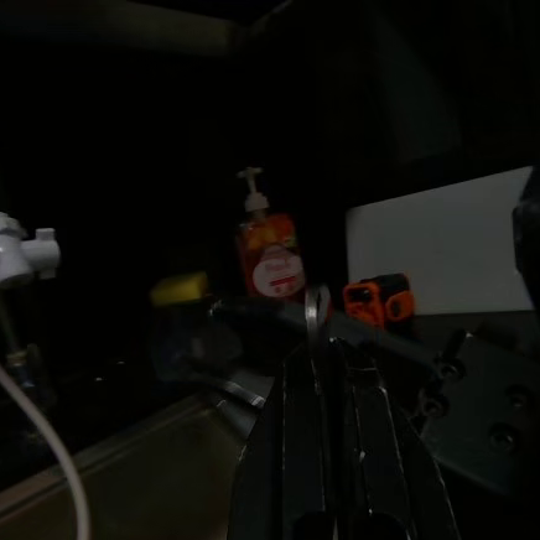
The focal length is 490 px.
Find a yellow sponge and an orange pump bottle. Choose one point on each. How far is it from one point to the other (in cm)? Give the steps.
Yellow sponge: pixel (181, 287), depth ≈ 70.6 cm
Orange pump bottle: pixel (268, 253), depth ≈ 71.7 cm
Gap across the image ≈ 13.4 cm
Depth gap = 71.7 - 70.6 = 1.1 cm
Total distance = √(gap across the image² + depth gap²) = √(13.4² + 1.1²) = 13.4 cm
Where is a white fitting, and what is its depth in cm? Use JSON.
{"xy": [4, 253], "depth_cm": 42.1}
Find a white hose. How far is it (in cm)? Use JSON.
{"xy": [69, 470], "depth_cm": 53.5}
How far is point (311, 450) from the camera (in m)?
0.075
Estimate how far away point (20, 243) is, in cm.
43.3
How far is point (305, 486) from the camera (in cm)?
7.0
